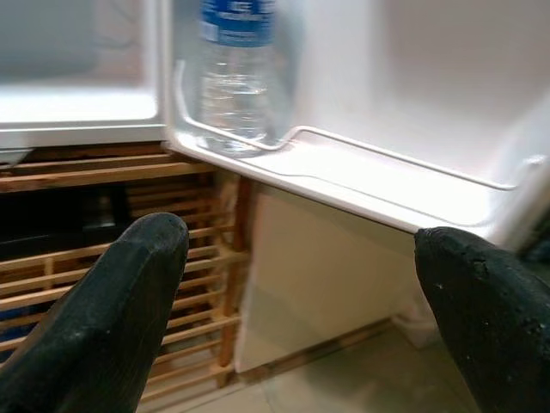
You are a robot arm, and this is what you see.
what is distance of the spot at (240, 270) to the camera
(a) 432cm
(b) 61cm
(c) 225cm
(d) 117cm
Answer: b
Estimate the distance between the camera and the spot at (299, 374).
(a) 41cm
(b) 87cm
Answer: b
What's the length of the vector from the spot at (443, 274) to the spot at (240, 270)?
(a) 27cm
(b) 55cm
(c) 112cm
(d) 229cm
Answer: b
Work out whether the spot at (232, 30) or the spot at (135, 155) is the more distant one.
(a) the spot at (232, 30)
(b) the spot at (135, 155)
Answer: b
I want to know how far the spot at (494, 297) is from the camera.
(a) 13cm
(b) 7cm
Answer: b
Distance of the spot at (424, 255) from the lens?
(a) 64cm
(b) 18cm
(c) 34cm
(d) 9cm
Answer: d
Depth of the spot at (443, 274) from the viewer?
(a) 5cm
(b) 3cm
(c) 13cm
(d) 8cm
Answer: d
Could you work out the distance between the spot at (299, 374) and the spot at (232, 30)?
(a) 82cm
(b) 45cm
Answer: a
